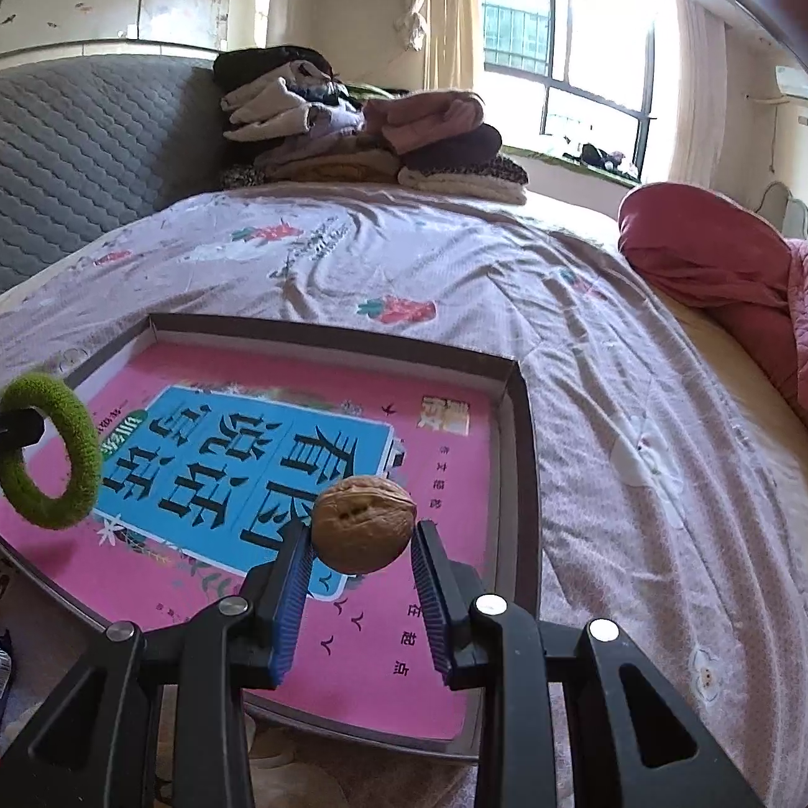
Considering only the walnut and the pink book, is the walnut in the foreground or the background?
the foreground

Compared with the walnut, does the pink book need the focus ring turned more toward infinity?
yes

